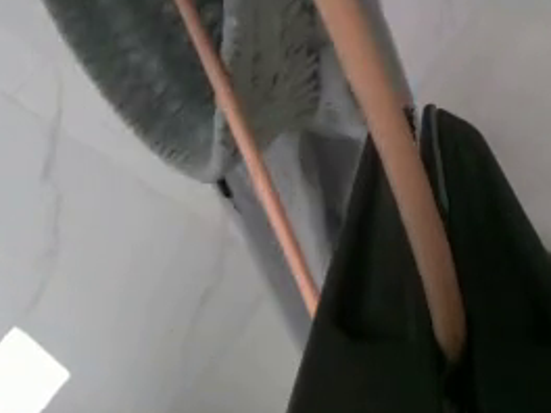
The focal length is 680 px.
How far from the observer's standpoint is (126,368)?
1215mm

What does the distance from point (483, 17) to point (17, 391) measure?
1130mm

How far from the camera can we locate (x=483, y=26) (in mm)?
1330

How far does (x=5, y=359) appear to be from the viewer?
50.60 inches

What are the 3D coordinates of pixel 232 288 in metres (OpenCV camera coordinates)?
(-0.070, 0.146, 1.236)

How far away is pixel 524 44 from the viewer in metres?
1.280

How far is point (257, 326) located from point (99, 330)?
0.960 ft

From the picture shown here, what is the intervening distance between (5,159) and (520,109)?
109.1 centimetres

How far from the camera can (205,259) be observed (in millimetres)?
1281

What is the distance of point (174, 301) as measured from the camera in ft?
4.113

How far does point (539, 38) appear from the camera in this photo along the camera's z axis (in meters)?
1.278

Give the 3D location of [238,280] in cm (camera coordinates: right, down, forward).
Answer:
(-5.9, 13.2, 124.1)

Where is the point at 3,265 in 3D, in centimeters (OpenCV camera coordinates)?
(-51.8, 11.2, 138.7)

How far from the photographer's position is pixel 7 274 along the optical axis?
4.515ft

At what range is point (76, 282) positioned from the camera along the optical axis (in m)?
1.328
